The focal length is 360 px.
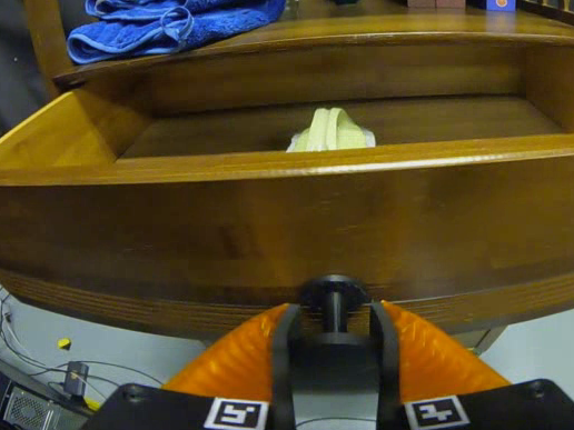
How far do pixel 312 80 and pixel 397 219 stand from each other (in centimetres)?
29.5

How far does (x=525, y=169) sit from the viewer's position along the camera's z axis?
4.03 inches

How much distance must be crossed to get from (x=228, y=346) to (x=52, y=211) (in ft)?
0.340

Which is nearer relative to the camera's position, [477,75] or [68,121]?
[68,121]

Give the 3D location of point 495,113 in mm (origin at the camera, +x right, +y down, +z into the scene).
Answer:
(214, -114, 316)

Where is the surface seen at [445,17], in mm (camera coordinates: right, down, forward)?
(150, -217, 277)

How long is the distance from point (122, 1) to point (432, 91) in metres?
0.349

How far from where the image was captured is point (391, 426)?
0.229 ft

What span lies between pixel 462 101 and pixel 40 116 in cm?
41.5

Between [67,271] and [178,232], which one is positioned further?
[67,271]

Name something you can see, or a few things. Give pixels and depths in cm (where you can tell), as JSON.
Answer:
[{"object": "drawer knob", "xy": [334, 297], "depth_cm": 14.0}, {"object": "pale folded cloth", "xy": [332, 131]}]

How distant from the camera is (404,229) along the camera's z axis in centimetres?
12.4

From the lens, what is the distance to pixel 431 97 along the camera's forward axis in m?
0.360

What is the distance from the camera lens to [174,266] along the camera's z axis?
15.1cm

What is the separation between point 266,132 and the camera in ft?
1.164

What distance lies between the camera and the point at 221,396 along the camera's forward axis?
8.7cm

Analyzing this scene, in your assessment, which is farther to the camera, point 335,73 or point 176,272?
point 335,73

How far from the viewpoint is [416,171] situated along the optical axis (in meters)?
0.108
